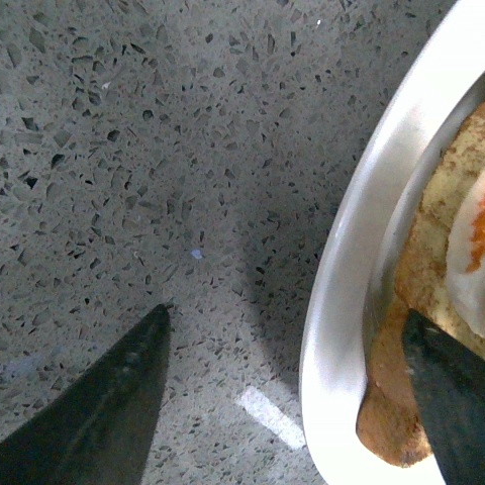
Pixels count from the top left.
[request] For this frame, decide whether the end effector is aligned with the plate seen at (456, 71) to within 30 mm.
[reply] no
